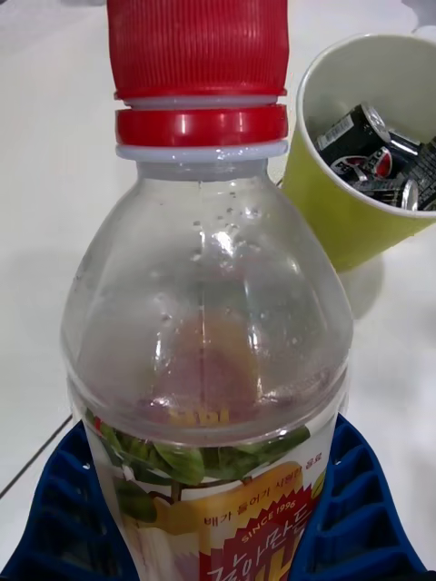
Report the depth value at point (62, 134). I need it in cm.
Around 56 centimetres
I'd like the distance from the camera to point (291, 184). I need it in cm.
Around 41 centimetres
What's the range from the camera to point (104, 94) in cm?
Around 59 centimetres
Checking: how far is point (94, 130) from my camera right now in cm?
Around 57 centimetres
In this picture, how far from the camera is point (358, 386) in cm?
Around 49 centimetres
